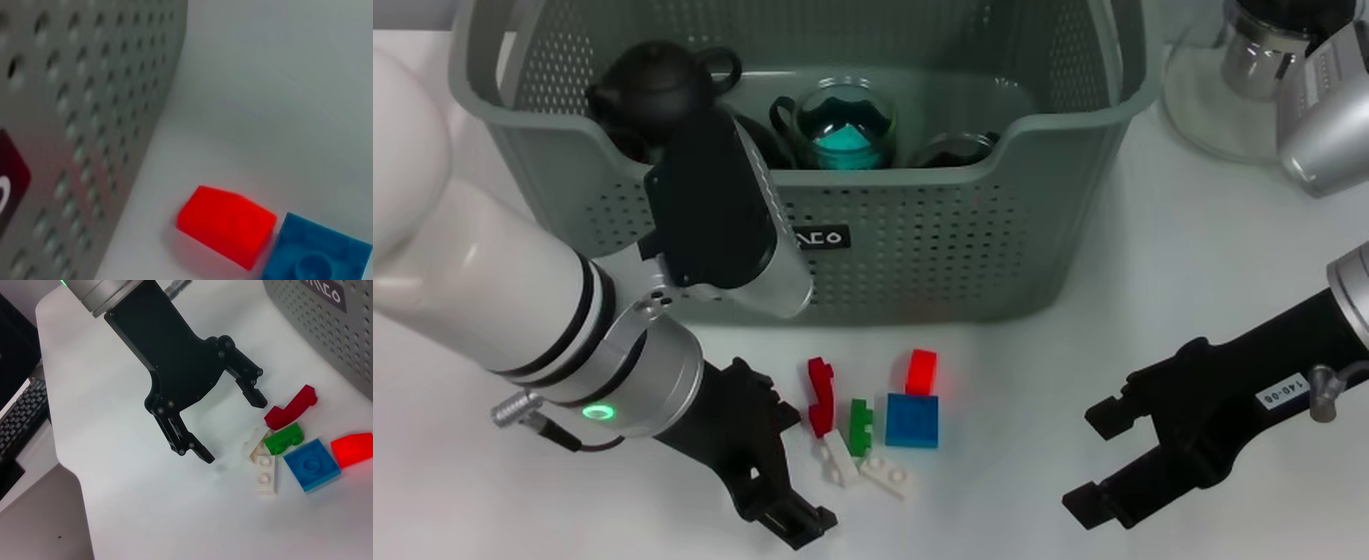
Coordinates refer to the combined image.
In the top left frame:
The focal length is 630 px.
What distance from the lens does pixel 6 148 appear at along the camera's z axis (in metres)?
0.12

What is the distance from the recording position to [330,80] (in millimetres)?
263

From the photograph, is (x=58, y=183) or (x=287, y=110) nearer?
(x=58, y=183)

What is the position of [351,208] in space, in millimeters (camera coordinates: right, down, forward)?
(62, 26, 232)

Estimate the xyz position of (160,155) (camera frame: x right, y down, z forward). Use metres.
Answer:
(-0.010, 0.006, 0.244)

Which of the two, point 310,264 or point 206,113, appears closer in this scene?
point 310,264

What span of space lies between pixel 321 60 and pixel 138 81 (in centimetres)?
10.5

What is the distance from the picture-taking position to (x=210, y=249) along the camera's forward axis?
8.79 inches

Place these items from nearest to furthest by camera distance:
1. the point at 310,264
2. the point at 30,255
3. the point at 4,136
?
the point at 4,136, the point at 30,255, the point at 310,264

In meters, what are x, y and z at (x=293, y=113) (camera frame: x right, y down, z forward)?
(0.043, -0.011, 0.254)

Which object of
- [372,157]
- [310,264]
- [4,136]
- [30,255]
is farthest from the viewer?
[372,157]

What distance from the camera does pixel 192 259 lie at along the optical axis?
221 mm

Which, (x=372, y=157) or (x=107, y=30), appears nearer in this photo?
(x=107, y=30)

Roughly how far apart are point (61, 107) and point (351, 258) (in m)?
0.12

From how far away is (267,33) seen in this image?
27.5 cm

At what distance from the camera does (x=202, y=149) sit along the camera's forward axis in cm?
24.5

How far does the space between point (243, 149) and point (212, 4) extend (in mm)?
74

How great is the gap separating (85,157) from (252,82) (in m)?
0.12

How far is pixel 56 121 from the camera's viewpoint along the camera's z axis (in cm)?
13.6

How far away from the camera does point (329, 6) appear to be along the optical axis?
283mm

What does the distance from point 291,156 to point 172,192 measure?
4.8 centimetres

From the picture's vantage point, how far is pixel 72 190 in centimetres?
15.7

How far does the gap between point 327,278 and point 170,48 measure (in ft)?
0.32
